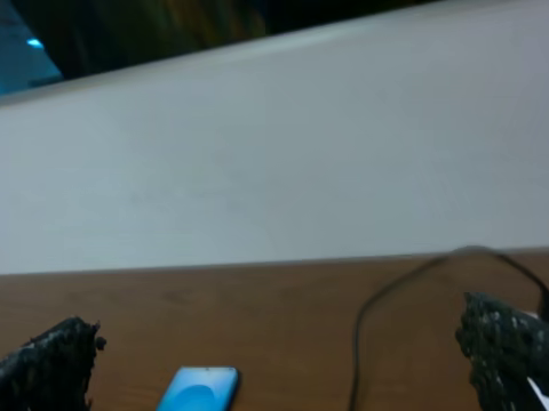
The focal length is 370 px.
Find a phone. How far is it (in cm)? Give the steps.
Location: (203, 387)
Endpoints: (168, 389), (235, 389)
Size in the image = 235 - 168 = 67 px
Actual size ~ 7.3 cm
Depth = focal length * actual size / size in the image = 370 * 7.3 / 67 = 40.3 cm
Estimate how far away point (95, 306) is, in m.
0.612
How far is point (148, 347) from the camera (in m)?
0.486
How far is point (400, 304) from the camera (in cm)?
49.7
